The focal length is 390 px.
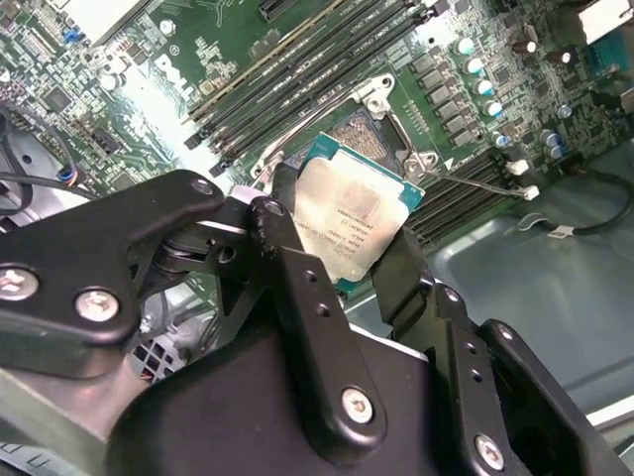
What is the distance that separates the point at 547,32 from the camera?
219mm

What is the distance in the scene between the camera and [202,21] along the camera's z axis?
211 millimetres

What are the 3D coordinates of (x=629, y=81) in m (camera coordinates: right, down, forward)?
(0.173, -0.085, 0.214)

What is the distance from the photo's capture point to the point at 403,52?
0.727ft

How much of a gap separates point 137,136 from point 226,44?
0.078 meters

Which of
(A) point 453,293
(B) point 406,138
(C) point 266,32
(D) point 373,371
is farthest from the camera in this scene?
(B) point 406,138

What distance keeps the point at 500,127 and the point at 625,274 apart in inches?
4.25

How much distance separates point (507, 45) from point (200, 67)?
6.93 inches

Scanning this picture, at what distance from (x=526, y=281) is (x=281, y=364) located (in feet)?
0.646

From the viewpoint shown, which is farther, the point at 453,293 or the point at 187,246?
the point at 453,293

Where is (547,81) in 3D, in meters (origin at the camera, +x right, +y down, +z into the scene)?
(0.139, -0.092, 0.232)

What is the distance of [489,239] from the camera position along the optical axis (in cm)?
26.8

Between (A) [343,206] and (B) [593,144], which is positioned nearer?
(A) [343,206]

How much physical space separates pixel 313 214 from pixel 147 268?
0.066m

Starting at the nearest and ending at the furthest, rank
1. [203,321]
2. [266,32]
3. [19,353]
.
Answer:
1. [19,353]
2. [266,32]
3. [203,321]

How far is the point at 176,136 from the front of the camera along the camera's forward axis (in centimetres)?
23.9

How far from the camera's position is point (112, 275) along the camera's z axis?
6.6 centimetres

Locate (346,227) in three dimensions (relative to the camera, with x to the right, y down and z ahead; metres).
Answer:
(0.011, -0.003, 0.145)

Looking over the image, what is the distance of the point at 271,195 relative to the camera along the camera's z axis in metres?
0.128

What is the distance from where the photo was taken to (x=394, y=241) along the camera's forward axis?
0.148 meters

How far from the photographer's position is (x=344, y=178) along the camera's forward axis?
0.138 metres

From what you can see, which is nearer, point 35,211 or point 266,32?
point 266,32

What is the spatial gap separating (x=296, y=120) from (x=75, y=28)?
0.129 meters
